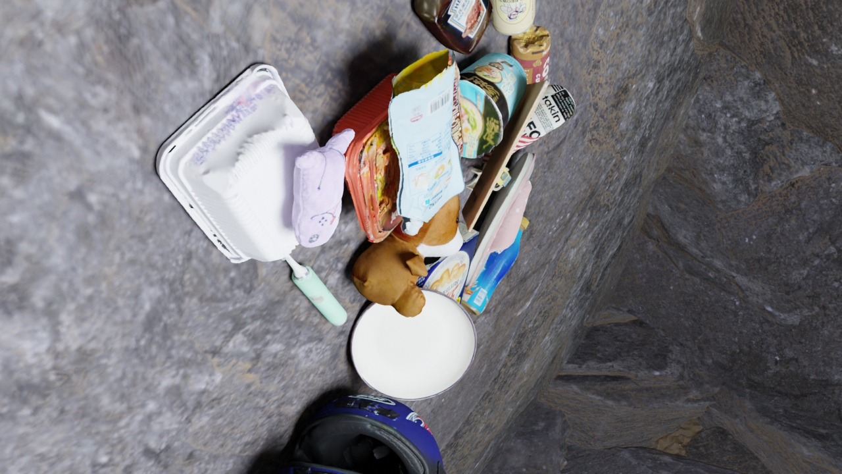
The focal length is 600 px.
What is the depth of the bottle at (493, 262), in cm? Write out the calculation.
Endpoints: (526, 218), (467, 310)
Real size ≈ 21.8 cm
Size in pixels = √((526 − 467)² + (310 − 218)²) = 109 px
Depth = focal length × real size / size in pixels = 600 × 21.8 / 109 = 120.0 cm
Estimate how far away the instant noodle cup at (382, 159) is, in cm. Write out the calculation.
Endpoints: (446, 50), (369, 241)
Real size ≈ 23.3 cm
Size in pixels = √((446 − 369)² + (241 − 50)²) = 206 px
Depth = focal length × real size / size in pixels = 600 × 23.3 / 206 = 67.9 cm
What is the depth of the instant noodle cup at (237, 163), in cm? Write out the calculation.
Endpoints: (188, 119), (296, 247)
Real size ≈ 15.3 cm
Size in pixels = √((296 − 188)² + (247 − 119)²) = 167 px
Depth = focal length × real size / size in pixels = 600 × 15.3 / 167 = 55.0 cm
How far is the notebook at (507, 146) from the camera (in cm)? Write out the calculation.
Endpoints: (544, 80), (466, 225)
Real size ≈ 22.3 cm
Size in pixels = √((544 − 466)² + (225 − 80)²) = 165 px
Depth = focal length × real size / size in pixels = 600 × 22.3 / 165 = 81.1 cm
